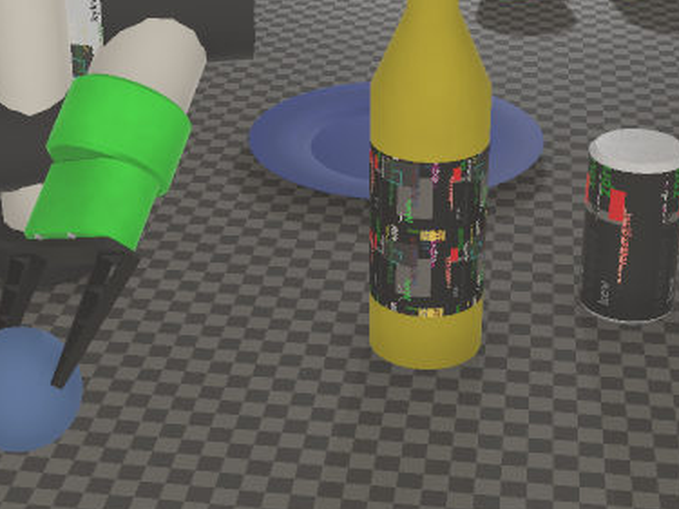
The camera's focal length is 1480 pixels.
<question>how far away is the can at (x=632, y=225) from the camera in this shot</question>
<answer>99.1 cm</answer>
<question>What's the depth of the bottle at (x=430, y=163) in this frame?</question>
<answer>91.0 cm</answer>
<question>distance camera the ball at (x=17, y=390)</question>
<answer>75.5 cm</answer>
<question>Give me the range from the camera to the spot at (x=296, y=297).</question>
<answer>106.4 cm</answer>
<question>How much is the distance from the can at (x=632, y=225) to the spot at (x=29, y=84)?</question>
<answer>42.7 cm</answer>
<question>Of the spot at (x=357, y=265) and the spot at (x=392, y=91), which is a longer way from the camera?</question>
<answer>the spot at (x=357, y=265)</answer>
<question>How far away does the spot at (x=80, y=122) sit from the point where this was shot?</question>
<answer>79.8 cm</answer>
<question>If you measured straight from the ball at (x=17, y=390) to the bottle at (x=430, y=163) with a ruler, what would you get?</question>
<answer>29.8 cm</answer>
